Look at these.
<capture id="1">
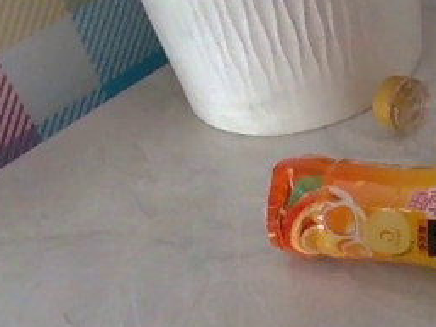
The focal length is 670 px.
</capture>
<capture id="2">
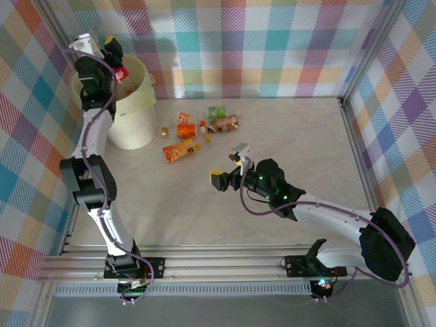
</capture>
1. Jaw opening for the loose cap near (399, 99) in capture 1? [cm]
I'd estimate 3.9 centimeters.
